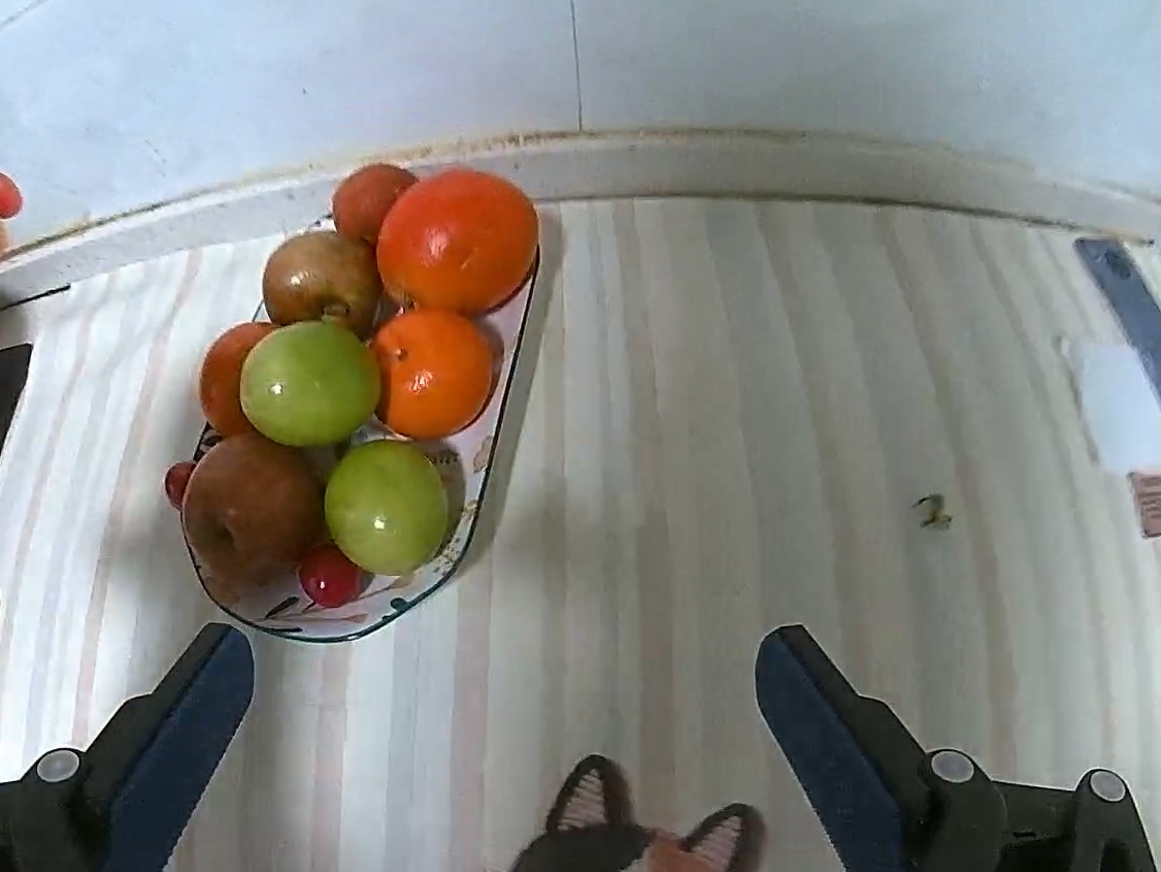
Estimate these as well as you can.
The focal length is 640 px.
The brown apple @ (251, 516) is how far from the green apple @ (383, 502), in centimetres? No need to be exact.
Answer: 6 centimetres
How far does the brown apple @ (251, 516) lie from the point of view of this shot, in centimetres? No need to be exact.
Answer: Depth: 25 centimetres.
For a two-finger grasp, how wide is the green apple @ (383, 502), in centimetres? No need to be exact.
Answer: Just about 5 centimetres.
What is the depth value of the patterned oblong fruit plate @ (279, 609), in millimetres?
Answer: About 280 millimetres.
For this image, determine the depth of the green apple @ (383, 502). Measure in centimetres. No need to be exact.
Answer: About 26 centimetres.
